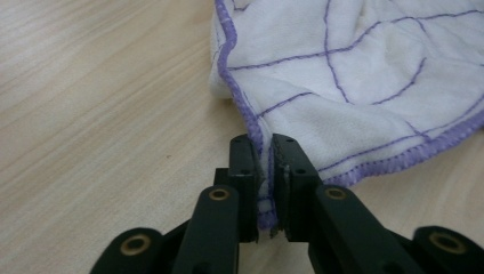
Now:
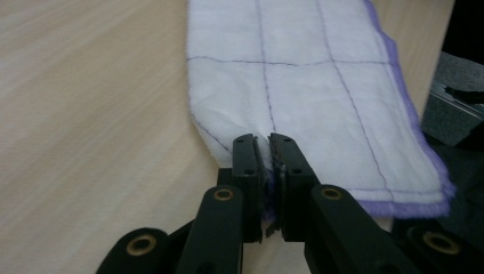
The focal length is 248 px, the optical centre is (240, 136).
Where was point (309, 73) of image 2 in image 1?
out of view
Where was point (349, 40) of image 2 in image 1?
out of view
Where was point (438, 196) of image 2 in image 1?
out of view
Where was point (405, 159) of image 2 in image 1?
out of view
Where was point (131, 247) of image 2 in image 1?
on the gripper
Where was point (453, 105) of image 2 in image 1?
out of view
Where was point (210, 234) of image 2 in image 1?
on the gripper
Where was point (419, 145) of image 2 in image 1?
out of view
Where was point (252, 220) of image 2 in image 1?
on the gripper
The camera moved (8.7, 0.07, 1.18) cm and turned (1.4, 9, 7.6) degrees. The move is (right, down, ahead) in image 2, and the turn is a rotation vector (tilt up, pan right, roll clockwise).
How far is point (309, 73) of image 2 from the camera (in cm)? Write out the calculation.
Same point in image 1: out of view, so can't triangulate
Depth by eye ~ 15.0 cm
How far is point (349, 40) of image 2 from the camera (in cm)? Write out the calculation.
Same point in image 1: out of view, so can't triangulate
Depth by eye ~ 17.4 cm
